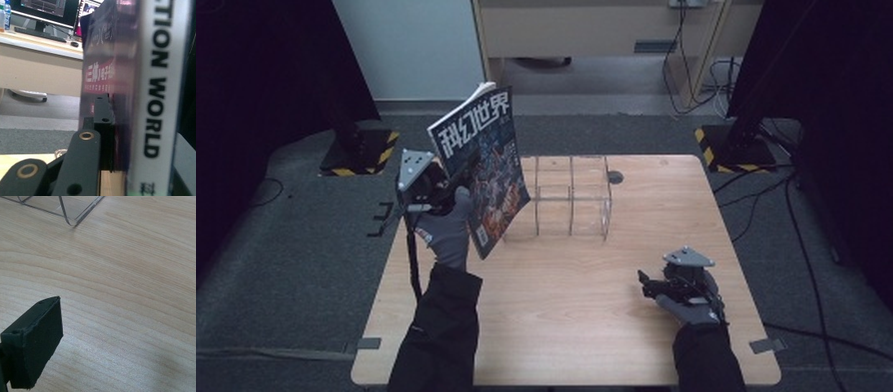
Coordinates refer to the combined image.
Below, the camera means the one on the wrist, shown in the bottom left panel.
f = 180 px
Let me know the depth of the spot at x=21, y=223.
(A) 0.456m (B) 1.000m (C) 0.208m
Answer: C
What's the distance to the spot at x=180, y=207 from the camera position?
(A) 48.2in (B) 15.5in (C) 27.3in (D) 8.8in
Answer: D
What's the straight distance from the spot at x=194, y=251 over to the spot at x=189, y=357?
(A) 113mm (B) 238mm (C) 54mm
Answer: A
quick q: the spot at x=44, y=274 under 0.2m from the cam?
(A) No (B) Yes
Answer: B
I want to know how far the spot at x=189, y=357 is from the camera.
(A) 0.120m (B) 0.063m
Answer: A
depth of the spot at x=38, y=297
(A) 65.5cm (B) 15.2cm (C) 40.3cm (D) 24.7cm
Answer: B
